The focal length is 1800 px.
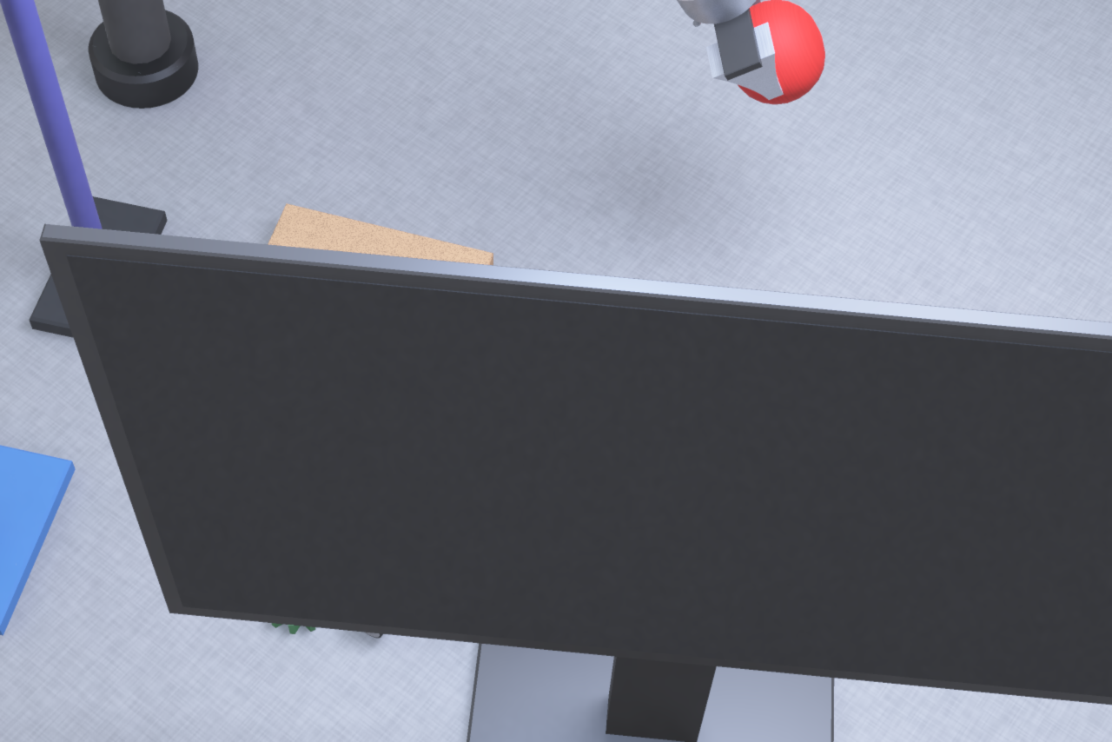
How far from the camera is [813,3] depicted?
4.685 feet

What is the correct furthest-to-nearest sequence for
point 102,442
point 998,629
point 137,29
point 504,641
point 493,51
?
1. point 493,51
2. point 137,29
3. point 102,442
4. point 504,641
5. point 998,629

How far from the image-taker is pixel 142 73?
132.1 centimetres

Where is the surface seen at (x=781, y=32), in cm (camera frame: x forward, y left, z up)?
(110.4, -13.8, 20.8)

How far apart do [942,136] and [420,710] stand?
1.956ft

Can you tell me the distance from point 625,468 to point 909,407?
0.433 ft

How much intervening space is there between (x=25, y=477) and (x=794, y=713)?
510 millimetres

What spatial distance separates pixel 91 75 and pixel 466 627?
0.63 meters

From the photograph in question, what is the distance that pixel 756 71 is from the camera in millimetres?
1071

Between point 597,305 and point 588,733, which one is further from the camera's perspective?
point 588,733

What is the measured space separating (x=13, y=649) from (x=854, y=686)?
52.0 cm

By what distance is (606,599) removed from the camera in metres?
0.90

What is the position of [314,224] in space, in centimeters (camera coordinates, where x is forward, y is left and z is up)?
(126.3, 16.9, 10.3)

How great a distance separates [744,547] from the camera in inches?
33.25

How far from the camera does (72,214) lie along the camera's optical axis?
3.909 feet

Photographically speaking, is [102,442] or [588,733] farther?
[102,442]

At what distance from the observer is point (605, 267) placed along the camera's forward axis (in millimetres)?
1281

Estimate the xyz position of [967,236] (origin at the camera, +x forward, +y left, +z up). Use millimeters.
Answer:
(1306, -299, 97)

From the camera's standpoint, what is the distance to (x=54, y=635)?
111.5 cm

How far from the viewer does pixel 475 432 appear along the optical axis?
2.554 ft

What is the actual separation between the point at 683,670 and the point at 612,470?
0.23 meters

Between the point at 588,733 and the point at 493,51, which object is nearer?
the point at 588,733

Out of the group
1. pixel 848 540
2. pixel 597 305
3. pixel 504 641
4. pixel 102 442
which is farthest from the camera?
pixel 102 442
